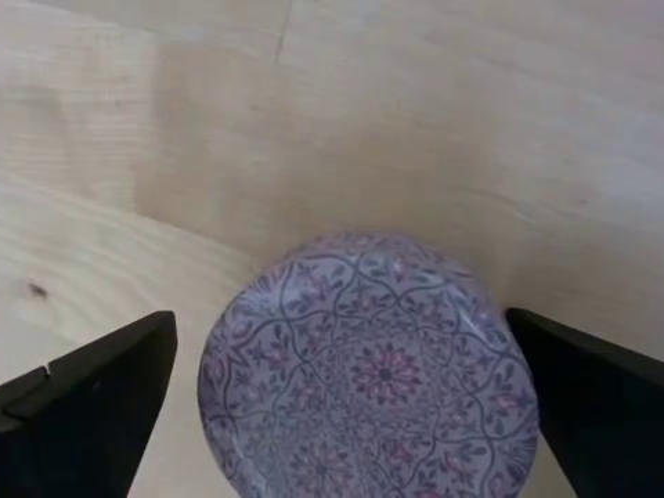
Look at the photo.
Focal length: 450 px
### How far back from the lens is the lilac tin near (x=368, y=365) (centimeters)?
7.9 centimeters

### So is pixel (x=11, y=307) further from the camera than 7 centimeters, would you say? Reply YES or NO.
YES

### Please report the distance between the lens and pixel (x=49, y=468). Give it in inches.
2.3 inches

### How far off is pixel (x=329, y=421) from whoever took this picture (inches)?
3.2 inches

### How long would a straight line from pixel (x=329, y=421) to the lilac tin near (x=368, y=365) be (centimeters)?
1.4 centimeters

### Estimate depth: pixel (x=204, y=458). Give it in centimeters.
14.5 centimeters

